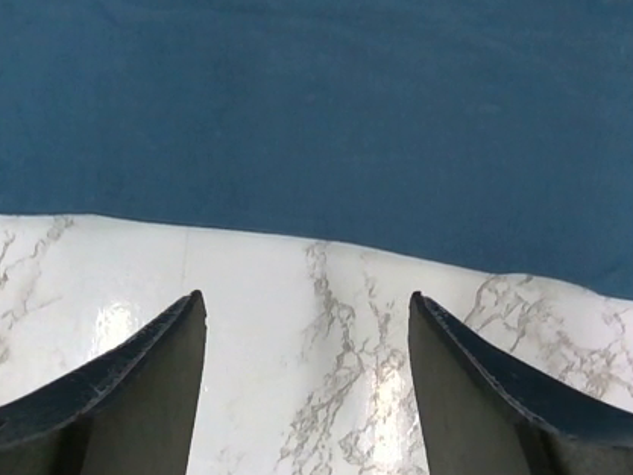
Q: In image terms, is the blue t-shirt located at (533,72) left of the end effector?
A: No
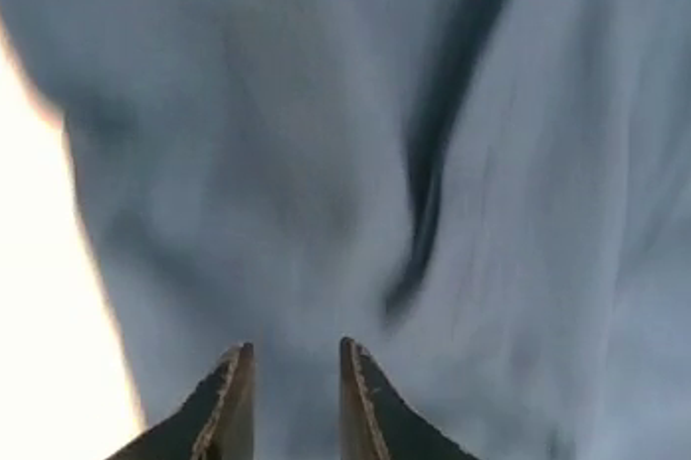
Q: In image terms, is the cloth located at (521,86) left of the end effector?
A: No
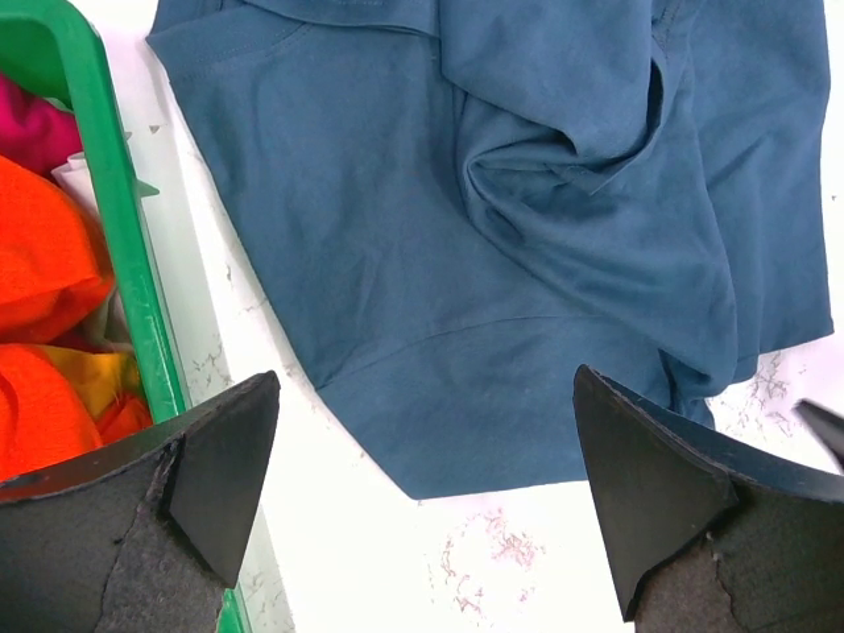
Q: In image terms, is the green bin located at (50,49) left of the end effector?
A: Yes
